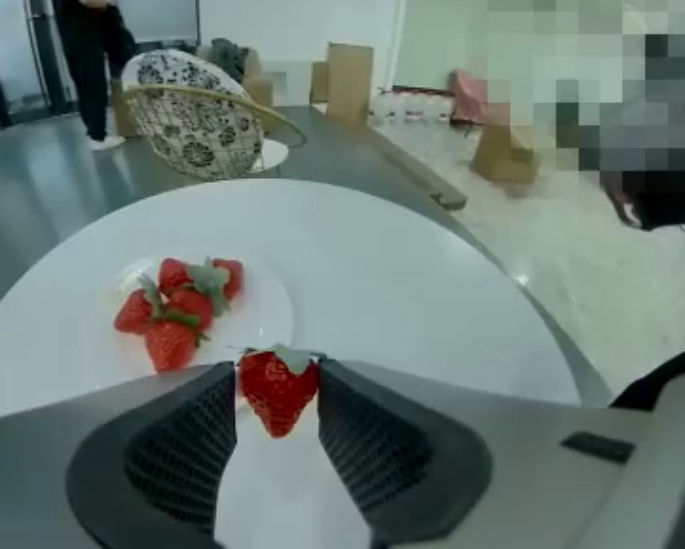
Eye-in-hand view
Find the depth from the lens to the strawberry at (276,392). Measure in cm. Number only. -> 10.5
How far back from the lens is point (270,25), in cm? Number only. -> 217.6
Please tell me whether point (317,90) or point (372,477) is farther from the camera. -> point (317,90)
